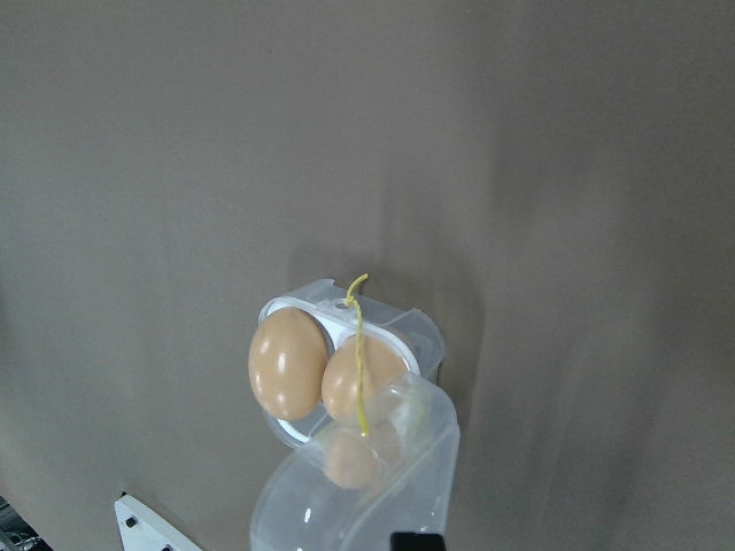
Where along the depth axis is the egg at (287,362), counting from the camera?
27.1 centimetres
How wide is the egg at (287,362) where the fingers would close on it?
4.0 centimetres
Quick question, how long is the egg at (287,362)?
5.7 centimetres
